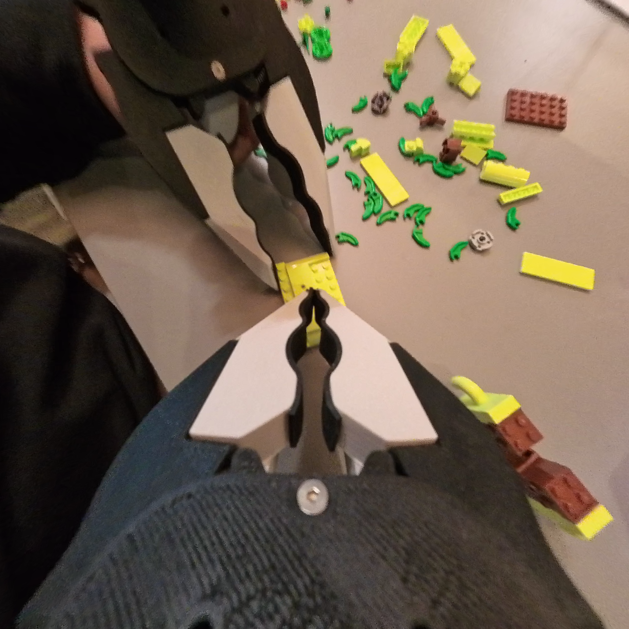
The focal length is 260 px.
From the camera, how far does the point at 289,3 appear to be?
0.265m

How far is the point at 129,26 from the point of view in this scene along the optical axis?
0.353 feet

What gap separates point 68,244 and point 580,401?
403mm

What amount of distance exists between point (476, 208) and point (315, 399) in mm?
191

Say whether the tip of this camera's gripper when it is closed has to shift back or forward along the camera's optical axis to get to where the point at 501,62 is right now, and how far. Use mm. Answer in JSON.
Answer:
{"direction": "forward", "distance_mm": 89}

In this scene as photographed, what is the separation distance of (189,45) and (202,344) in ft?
0.521

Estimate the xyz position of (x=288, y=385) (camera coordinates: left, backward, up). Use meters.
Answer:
(0.008, -0.078, -0.021)

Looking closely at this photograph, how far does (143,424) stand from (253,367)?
1.23 inches

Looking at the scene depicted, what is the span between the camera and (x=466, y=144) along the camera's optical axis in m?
0.218

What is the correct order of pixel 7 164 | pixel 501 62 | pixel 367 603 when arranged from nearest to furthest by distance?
pixel 367 603
pixel 7 164
pixel 501 62

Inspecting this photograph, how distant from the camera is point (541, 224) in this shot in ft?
0.665

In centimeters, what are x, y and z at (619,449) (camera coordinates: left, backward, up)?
(-18.9, -16.3, -8.3)

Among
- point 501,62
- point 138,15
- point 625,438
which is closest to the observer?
point 138,15

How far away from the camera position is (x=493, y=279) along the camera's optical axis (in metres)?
0.193

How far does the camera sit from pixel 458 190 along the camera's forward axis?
212mm

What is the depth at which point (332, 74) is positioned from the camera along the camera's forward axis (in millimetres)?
243

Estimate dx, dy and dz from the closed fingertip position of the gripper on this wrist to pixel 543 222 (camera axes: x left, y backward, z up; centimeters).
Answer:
(-17.6, -5.0, 5.6)

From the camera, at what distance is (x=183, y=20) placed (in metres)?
0.114

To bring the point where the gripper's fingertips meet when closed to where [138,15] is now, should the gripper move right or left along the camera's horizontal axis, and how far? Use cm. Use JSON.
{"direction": "left", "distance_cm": 7.2}

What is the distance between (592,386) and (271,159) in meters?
0.263

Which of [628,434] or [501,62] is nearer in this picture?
[628,434]

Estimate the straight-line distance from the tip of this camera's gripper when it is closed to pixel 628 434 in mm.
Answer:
216

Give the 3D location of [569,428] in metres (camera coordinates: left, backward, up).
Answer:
(-0.161, -0.167, -0.073)

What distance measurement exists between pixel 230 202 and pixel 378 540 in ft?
0.507

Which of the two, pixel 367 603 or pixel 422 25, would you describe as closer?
pixel 367 603

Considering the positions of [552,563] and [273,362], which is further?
[273,362]

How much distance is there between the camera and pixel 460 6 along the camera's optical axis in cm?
25.9
